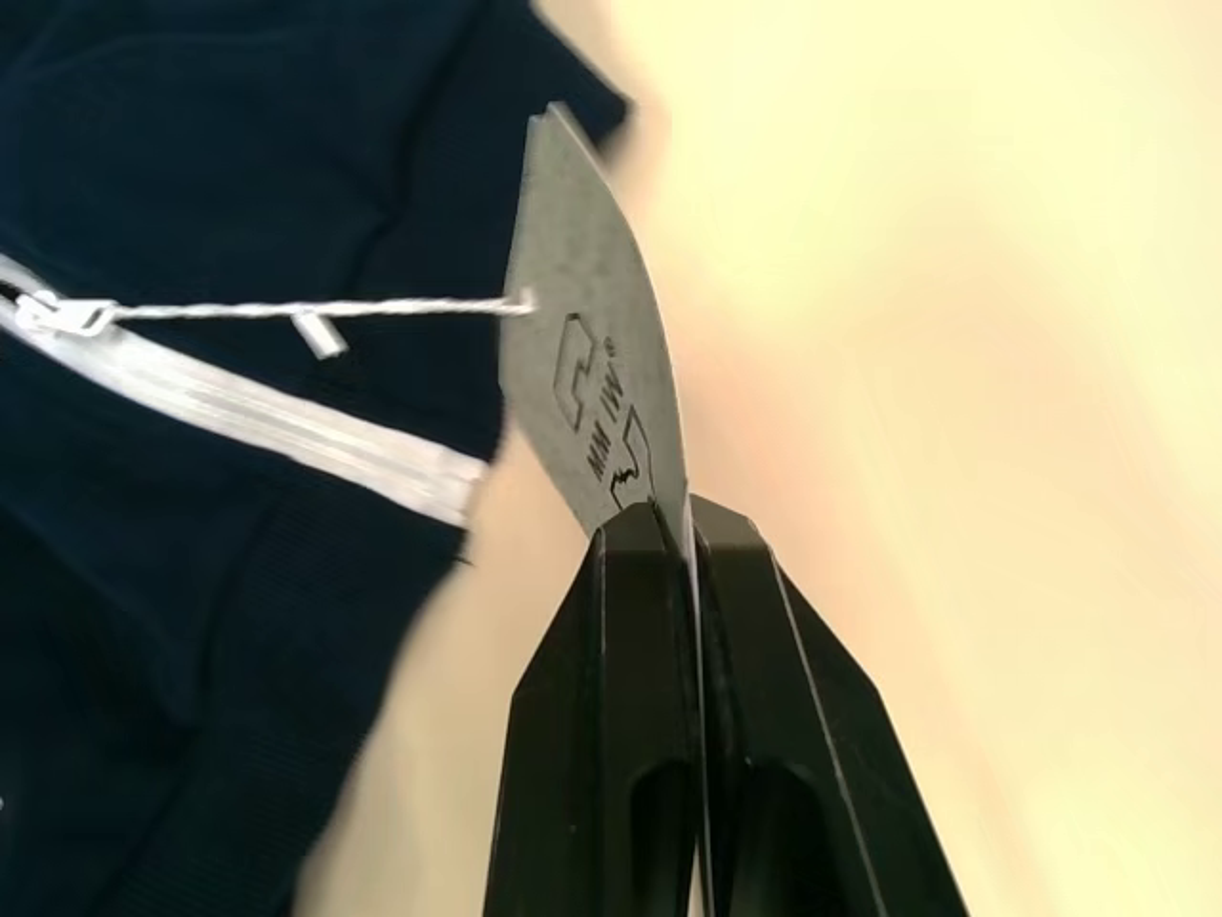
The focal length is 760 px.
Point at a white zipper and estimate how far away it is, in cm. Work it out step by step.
Location: (430, 478)
Edge pixels: (224, 436), (246, 379)
Size in the image = sqrt((246 - 224)^2 + (436 - 379)^2) = 61 px
Real size: about 1.4 cm
Distance from the camera = focal length * real size / size in the image = 760 * 1.4 / 61 = 17.4 cm
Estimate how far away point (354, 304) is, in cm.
17.0
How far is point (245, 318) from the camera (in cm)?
17.5
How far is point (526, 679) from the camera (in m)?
0.07
